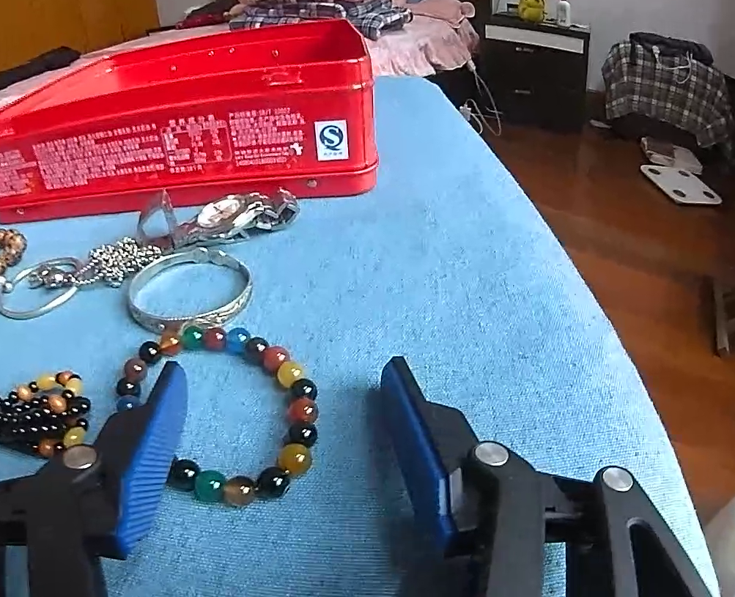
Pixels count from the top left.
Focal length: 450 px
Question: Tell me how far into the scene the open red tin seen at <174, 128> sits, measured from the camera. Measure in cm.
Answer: ~19.1 cm

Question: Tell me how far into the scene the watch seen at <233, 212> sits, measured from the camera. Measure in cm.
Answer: ~18.7 cm

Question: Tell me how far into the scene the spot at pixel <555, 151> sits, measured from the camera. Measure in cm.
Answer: ~162.7 cm

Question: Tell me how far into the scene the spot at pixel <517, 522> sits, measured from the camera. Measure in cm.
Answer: ~6.4 cm

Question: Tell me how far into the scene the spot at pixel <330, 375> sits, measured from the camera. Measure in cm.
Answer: ~13.4 cm

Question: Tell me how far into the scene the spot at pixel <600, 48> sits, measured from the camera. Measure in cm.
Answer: ~178.9 cm

